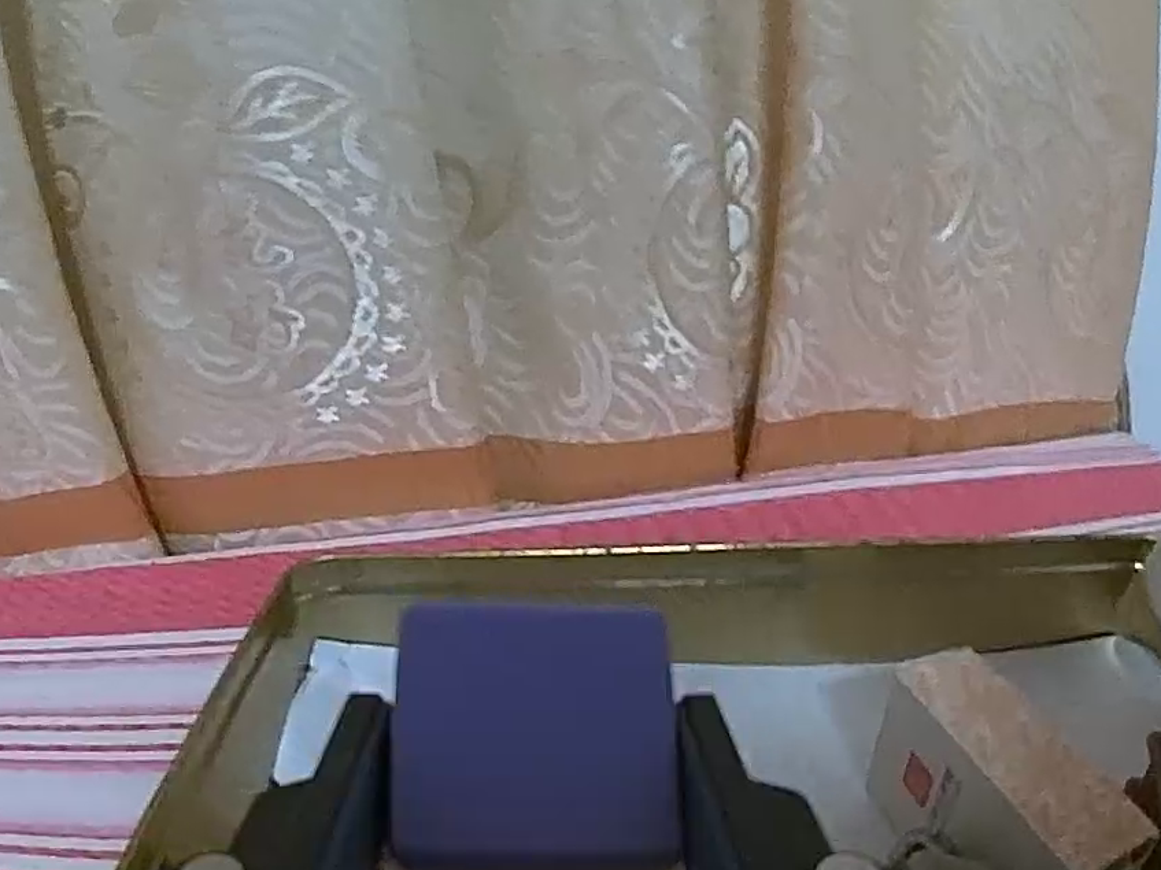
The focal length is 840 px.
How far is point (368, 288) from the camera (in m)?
0.315
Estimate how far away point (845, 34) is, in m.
0.267
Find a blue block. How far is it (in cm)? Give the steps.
Location: (535, 717)
Opposite edges: (392, 744), (675, 744)
Apparent size = 675 - 392 = 283 px
Physical size ≈ 3.8 cm
Depth = focal length · physical size / apparent size = 840 · 3.8 / 283 = 11.3 cm
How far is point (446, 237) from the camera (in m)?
0.314
